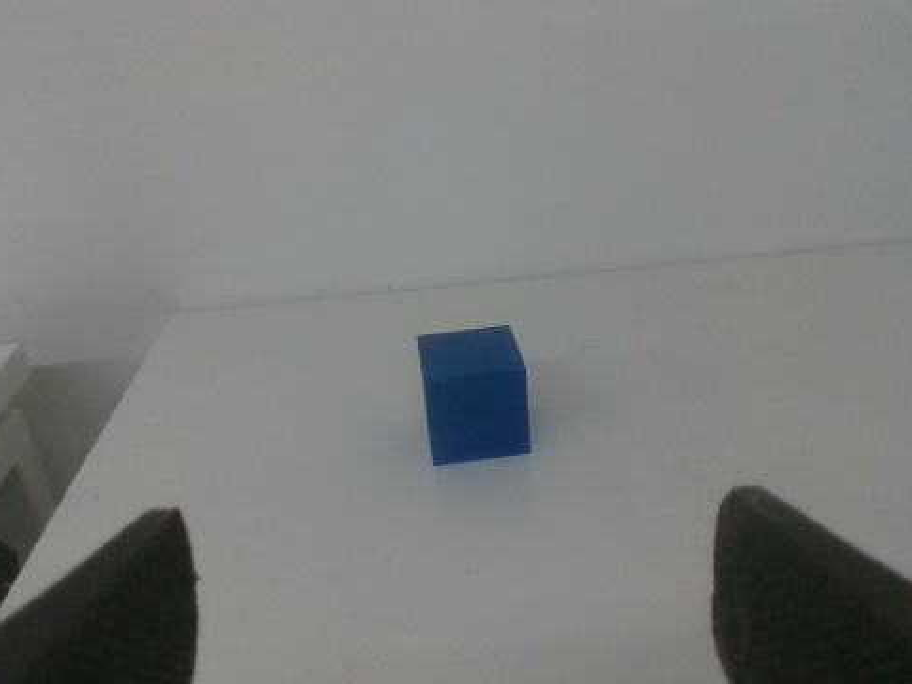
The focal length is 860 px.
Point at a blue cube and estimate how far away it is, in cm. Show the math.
Pixel: (474, 396)
Edge pixels: (468, 329), (484, 459)
Size in pixels = √((484 - 468)² + (459 - 329)²) = 131 px
True size ≈ 6.8 cm
Depth = focal length · true size / size in pixels = 860 · 6.8 / 131 = 44.6 cm
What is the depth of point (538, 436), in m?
0.46
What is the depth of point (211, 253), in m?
0.63
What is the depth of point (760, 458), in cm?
42.1
